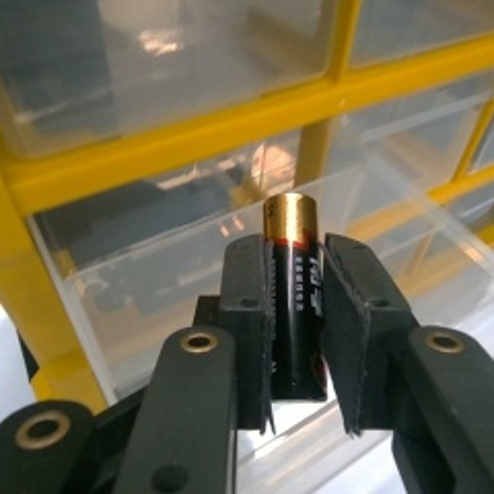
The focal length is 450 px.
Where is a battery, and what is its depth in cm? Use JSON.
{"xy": [291, 299], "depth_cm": 9.3}
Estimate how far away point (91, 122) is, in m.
0.130
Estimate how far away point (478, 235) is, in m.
0.392
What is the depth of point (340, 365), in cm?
8.4
